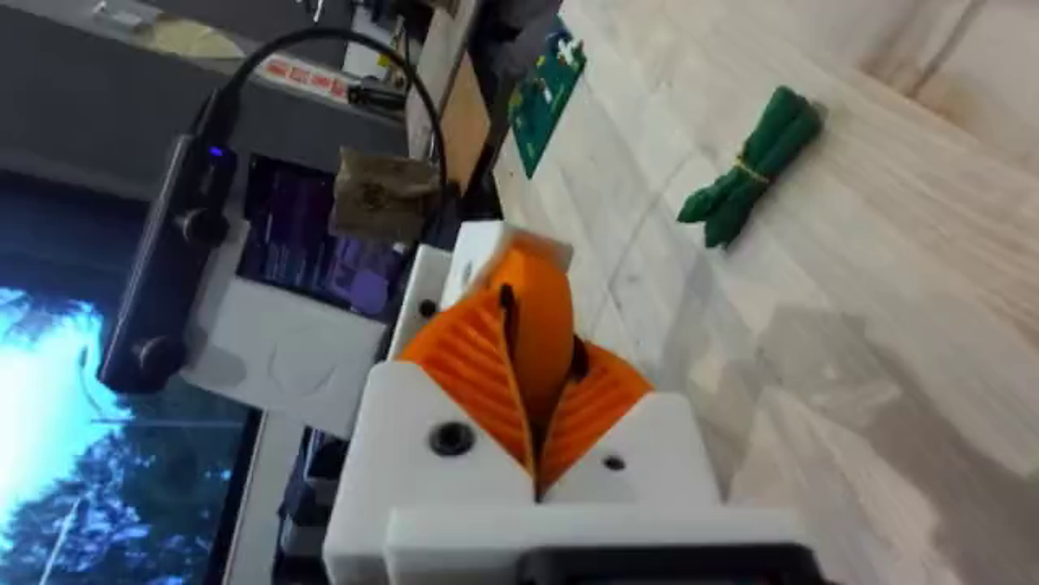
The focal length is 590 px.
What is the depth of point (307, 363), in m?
0.288
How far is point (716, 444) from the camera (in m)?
0.341
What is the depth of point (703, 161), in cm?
41.2
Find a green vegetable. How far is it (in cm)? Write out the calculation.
Position in the image: (750, 163)
Endpoints: (704, 226), (806, 99)
Apparent size = sqrt((806 - 704)^2 + (226 - 99)^2) = 163 px
Real size ≈ 8.8 cm
Depth = focal length * real size / apparent size = 590 * 8.8 / 163 = 31.9 cm
